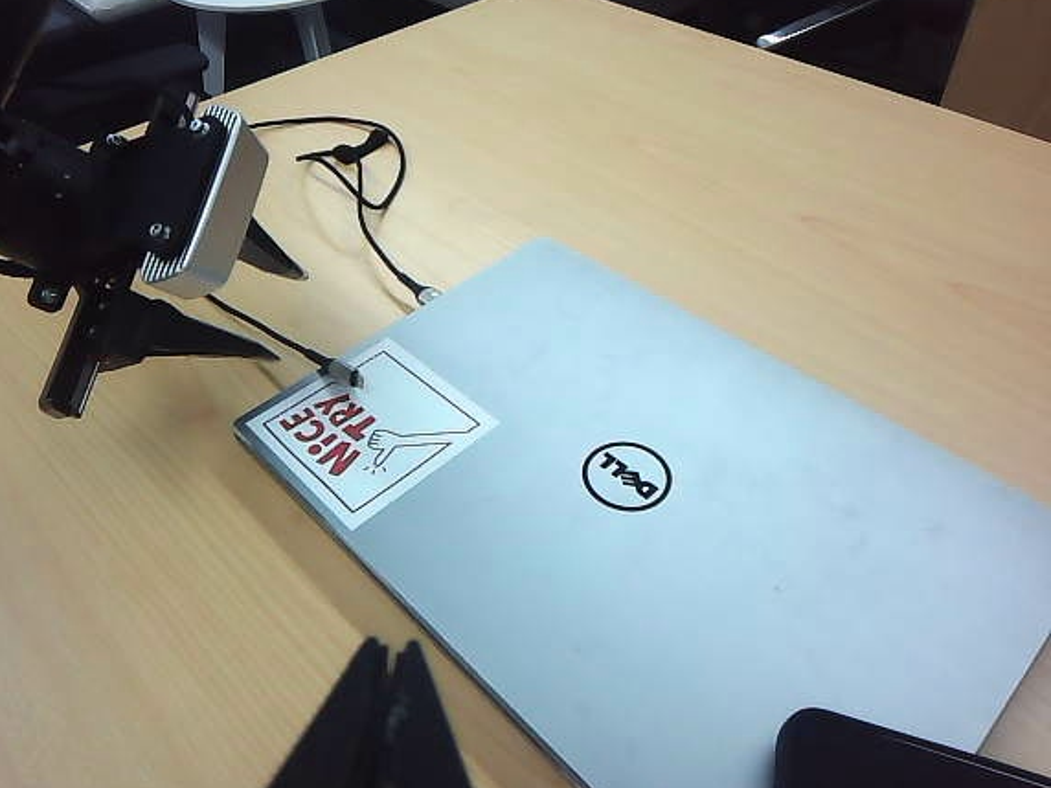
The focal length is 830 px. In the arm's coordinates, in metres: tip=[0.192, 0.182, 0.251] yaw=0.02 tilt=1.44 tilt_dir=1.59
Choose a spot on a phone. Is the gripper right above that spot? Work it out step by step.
Phone: at (904, 757)
Where the gripper would land: below the picture
Gap right in the picture ≈ 0.151 m
Gap up in the picture ≈ 0.082 m
Picture right, in the arm's axes = (cos(yaw), sin(yaw)) = (cos(0.02), sin(0.02)) = (1.000, 0.020)
Picture up, in the arm's axes = (-sin(yaw), cos(yaw)) = (-0.020, 1.000)
Move = gap right · picture right + gap up · picture up = 0.151 · (1.000, 0.020) + 0.082 · (-0.020, 1.000) = (0.149, 0.085) m
Target = tip + move = (0.192, 0.182) + (0.149, 0.085) = (0.341, 0.267) m
Distance to move = √(0.149² + 0.085²) = 0.172 m
Lined up (within 0.02 m)? 0.172 ≥ 0.02, so no
